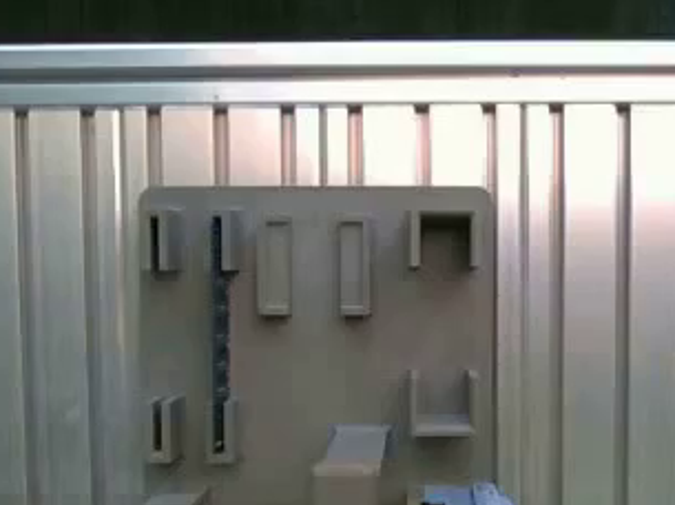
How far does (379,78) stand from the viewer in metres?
0.340

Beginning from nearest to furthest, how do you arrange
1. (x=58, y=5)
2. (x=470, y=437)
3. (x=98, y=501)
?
1. (x=470, y=437)
2. (x=98, y=501)
3. (x=58, y=5)

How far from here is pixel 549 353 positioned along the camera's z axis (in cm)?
32.5

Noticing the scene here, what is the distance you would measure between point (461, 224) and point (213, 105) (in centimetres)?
10.5

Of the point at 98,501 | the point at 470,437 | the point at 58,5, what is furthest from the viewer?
the point at 58,5

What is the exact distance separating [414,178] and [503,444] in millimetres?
106

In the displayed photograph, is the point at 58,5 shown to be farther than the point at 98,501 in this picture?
Yes

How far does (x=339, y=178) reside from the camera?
1.107ft

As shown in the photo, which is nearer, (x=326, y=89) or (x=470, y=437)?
(x=470, y=437)

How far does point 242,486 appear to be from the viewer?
12.73 inches

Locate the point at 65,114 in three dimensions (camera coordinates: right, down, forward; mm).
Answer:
(-102, -52, 350)

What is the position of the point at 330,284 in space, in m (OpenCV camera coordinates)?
(-0.002, 0.012, 0.331)

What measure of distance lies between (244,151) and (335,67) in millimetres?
47

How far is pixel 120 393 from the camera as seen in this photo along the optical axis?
33.8 cm

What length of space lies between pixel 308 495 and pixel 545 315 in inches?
4.37

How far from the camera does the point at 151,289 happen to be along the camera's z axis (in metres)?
0.336

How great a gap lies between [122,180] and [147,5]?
957 mm

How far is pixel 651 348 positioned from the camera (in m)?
0.321

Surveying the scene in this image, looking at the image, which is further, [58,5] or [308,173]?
[58,5]

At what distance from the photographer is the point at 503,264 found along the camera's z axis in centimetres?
33.0

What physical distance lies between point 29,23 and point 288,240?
1.047 metres

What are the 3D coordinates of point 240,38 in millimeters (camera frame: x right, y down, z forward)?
(-127, -283, 1218)

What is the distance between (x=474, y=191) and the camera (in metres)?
0.329
